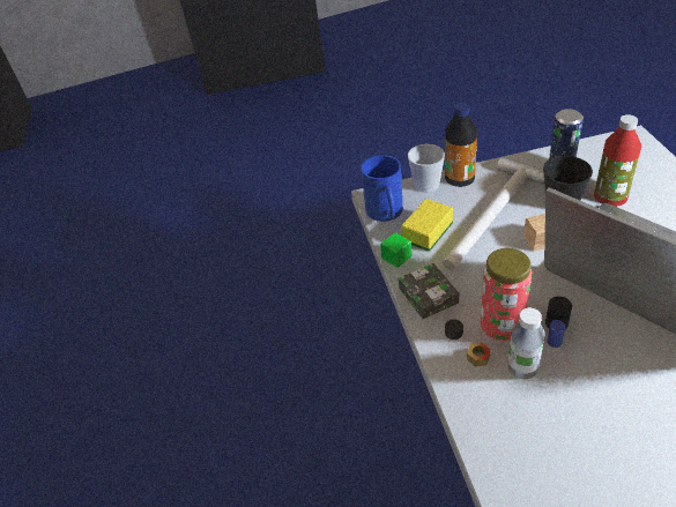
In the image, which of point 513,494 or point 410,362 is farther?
point 410,362

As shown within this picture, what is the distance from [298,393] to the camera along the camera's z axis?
1702mm

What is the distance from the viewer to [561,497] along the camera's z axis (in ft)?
2.650

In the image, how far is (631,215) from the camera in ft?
3.790

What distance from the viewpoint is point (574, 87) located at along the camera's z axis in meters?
2.657

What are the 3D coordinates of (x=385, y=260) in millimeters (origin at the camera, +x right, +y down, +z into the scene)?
(87, 13, 1157)

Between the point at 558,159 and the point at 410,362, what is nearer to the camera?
the point at 558,159

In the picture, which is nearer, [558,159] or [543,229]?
[543,229]

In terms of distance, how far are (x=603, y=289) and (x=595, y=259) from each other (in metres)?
0.072

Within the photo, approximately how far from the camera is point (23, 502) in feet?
5.160

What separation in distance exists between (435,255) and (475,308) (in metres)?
0.145

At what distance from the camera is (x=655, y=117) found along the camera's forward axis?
2.437 metres

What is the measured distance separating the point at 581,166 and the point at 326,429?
898 mm

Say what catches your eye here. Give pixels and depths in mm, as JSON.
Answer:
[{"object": "cap", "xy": [453, 329], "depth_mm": 1005}, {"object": "bottle", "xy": [526, 344], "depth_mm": 886}, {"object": "can", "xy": [566, 133], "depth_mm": 1200}]

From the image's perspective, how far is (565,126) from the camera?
1.191 metres

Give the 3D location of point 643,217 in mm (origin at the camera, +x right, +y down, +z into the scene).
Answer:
(580, -68, 1164)

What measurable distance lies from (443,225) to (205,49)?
6.435 ft

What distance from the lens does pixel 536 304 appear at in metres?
1.044
